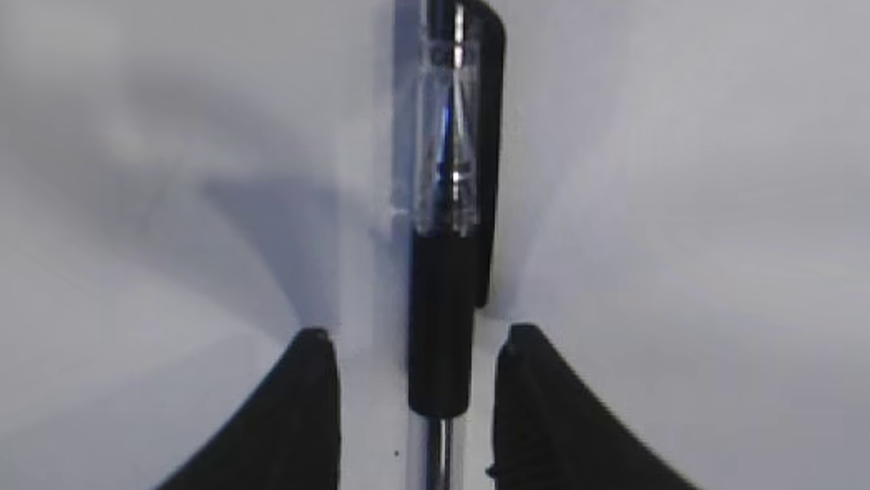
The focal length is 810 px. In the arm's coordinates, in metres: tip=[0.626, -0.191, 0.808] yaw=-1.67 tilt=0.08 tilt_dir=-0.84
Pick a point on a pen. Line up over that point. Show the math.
Pen: pixel (449, 145)
Spot straight below the gripper: (410, 325)
Gap right in the image: about 0.005 m
Gap up in the image: about 0.029 m
Image right, in the arm's axes = (cos(yaw), sin(yaw)) = (cos(-1.67), sin(-1.67)) = (-0.099, -0.995)
Image up, in the arm's axes = (-sin(yaw), cos(yaw)) = (0.995, -0.099)
Move = gap right * image right + gap up * image up = 0.005 * (-0.099, -0.995) + 0.029 * (0.995, -0.099) = (0.028, -0.008) m
Goal = tip + move = (0.626, -0.191) + (0.028, -0.008) = (0.654, -0.199) m
Length of the move = sqrt(0.028^2 + (-0.008)^2) = 0.029 m
Lined up already (within 0.02 m)? 0.029 >= 0.02, so no
